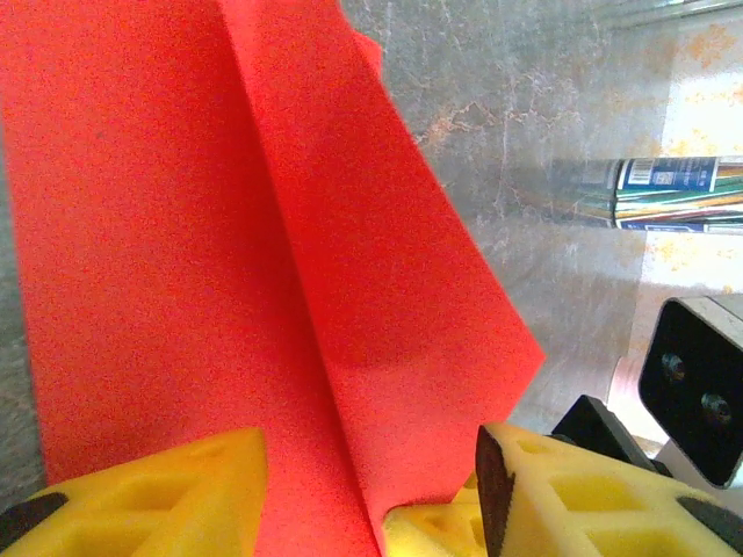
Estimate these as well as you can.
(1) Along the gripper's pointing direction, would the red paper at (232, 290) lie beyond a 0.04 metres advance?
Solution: No
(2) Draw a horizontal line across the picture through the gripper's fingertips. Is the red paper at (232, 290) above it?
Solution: Yes
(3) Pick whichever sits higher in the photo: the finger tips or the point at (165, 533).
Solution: The finger tips
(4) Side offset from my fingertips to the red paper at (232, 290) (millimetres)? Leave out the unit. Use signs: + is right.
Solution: -32
